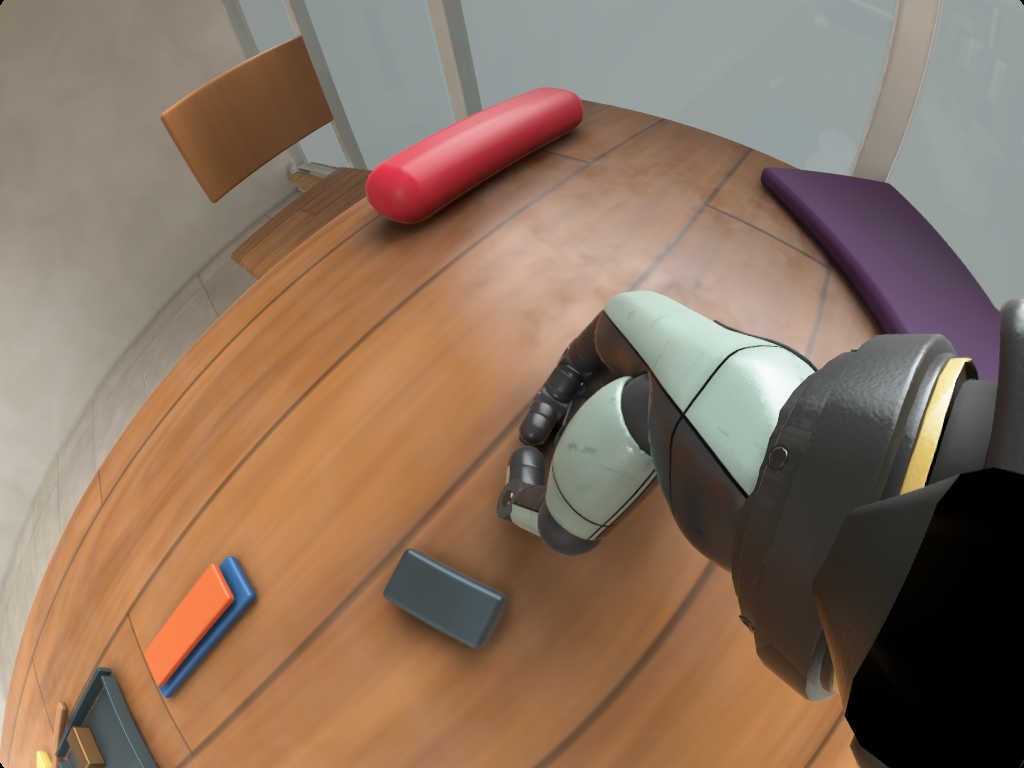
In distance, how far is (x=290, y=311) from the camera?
271 millimetres

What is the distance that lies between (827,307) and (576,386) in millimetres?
207

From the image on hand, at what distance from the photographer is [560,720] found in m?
0.118

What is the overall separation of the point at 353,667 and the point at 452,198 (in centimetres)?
33.5

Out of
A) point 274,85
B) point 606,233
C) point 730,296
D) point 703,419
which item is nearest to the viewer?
point 703,419

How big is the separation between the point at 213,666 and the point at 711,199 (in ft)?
1.657

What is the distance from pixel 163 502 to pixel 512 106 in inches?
18.14

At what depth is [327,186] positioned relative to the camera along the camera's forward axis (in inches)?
38.40

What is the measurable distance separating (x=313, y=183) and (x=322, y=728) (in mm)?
2123

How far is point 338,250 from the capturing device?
11.96 inches

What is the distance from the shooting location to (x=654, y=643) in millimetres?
131

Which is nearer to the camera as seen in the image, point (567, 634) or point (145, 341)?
point (567, 634)

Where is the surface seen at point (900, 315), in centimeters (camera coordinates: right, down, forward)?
(27.6, -4.9, 17.0)

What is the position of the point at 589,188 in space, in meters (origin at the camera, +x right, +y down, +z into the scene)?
(0.068, -0.171, 0.302)

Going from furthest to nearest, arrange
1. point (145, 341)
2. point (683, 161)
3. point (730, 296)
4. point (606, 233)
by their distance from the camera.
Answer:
1. point (145, 341)
2. point (683, 161)
3. point (606, 233)
4. point (730, 296)

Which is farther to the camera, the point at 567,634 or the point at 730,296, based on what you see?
the point at 730,296

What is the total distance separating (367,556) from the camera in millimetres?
167

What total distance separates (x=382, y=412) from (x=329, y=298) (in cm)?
12.3

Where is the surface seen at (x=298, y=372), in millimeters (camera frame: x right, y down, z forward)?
(-146, -8, 235)

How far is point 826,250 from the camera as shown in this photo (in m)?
0.228

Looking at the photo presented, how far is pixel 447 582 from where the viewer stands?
14.0 cm

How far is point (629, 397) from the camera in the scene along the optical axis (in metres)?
0.088

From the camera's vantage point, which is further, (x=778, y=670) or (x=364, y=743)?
(x=364, y=743)
